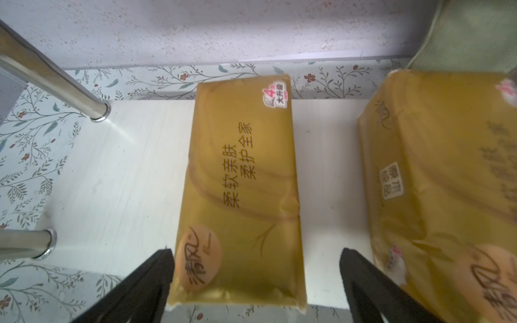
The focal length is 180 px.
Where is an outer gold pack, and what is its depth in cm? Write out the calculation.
Location: (241, 186)
Opposite edges: (184, 187), (297, 192)
Size in pixels = sqrt((297 - 184)**2 + (192 - 187)**2) = 113 px
Actual size ~ 7.8 cm
Distance from the camera = focal length * actual size / size in pixels = 180 * 7.8 / 113 = 12.4 cm
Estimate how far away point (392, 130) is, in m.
0.136
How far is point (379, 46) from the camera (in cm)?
33.6
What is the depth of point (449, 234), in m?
0.097
